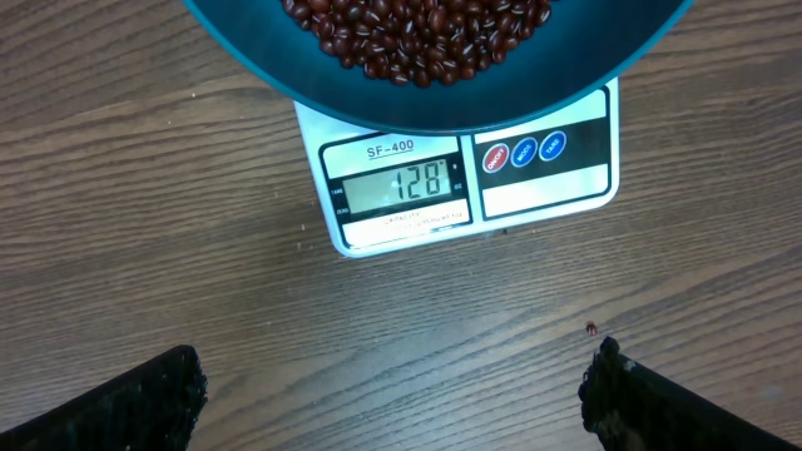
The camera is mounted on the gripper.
Q1. In the wrist view, how should the gripper be shifted to sit in line with the display at [416, 182]?
A1. right: 0.007 metres, up: 0.002 metres

Q2. In the wrist view, how should the gripper be shifted to sit in line with the blue bowl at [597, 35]?
A2. right: 0.067 metres, up: 0.070 metres

Q3. Forward gap along the gripper's axis between gripper tips and the display at [416, 182]?
A3. 0.123 metres

